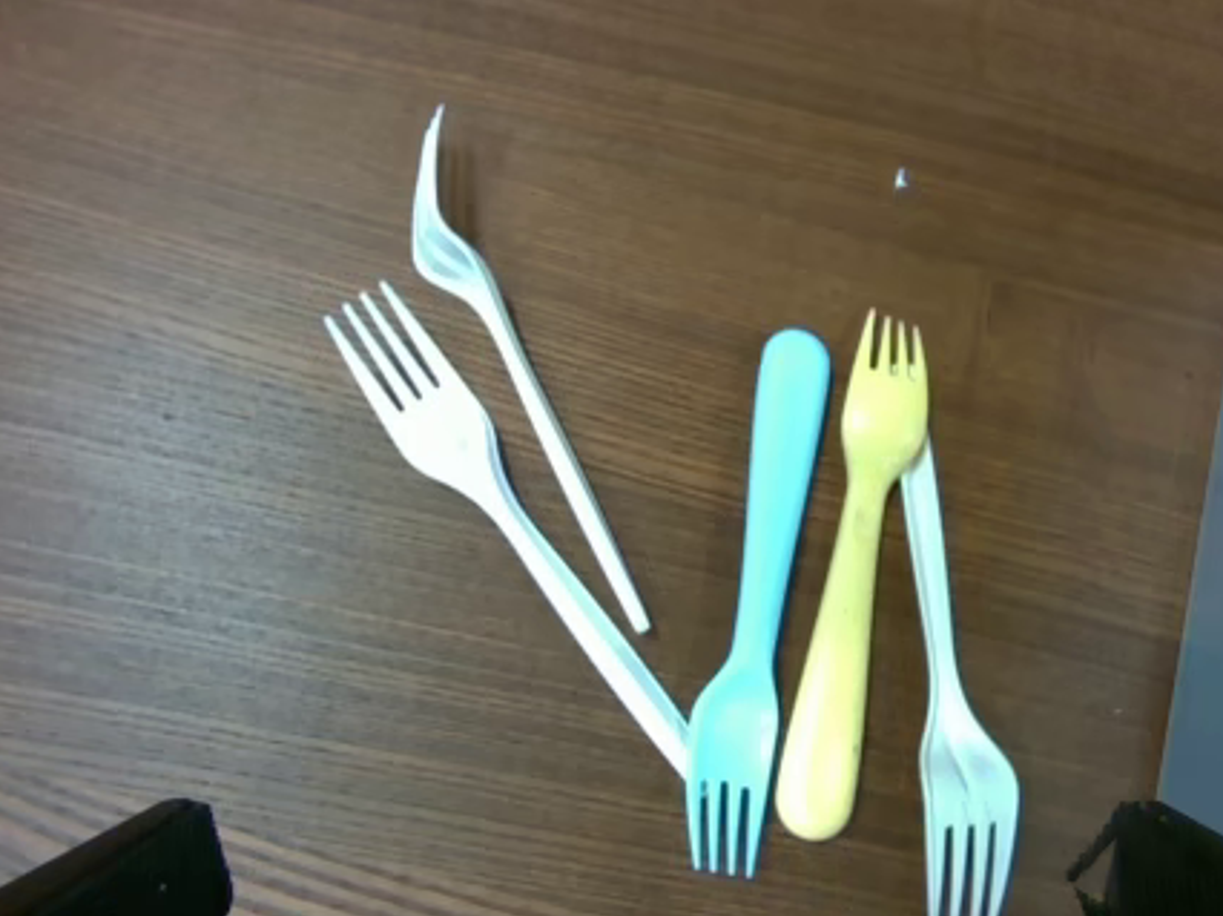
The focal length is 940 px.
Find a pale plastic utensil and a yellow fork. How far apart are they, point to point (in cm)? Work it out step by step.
Pale plastic utensil: at (736, 710), depth ≈ 26.1 cm
Yellow fork: at (888, 397), depth ≈ 28.3 cm
Offset in the image plane ≈ 10.2 cm
Depth offset = 28.3 − 26.1 = 2.2 cm
Total distance = √(offset in the image plane² + depth offset²) = √(10.2² + 2.2²) = 10.4 cm
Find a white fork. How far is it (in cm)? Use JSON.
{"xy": [971, 785], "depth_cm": 26.2}
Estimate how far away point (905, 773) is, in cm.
26.7
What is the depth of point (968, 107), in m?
0.319
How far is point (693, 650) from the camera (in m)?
0.268
